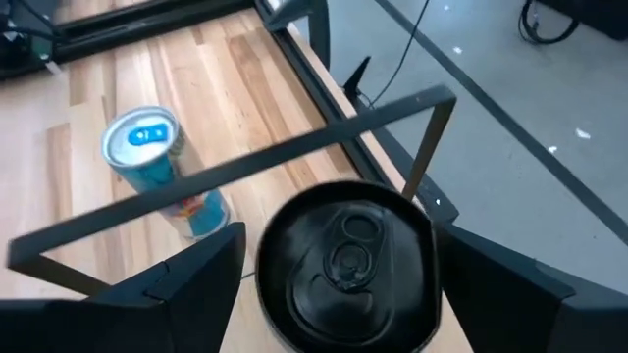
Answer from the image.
[request] Treating the image as a 2D array with row 0 at the bottom, is the can at x=149, y=153 in a higher-numbered row than the black lid at x=349, y=289?
[a] no
[b] yes
[reply] [b]
[request] Suppose a cable pulls the can at x=149, y=153 and the black lid at x=349, y=289 toward the lens at the same speed. Does the can at x=149, y=153 arrive first?
[a] yes
[b] no
[reply] [b]
[request] False or true: from the camera, it is false that the can at x=149, y=153 is left of the black lid at x=349, y=289?
[a] true
[b] false
[reply] [b]
[request] In a photo editor, should I drag the can at x=149, y=153 left or right to bring it horizontally closer to the black lid at x=349, y=289?
[a] right
[b] left
[reply] [a]
[request] A robot reported the black lid at x=349, y=289 as the less distant object compared with the can at x=149, y=153. Was that report accurate?
[a] yes
[b] no
[reply] [a]
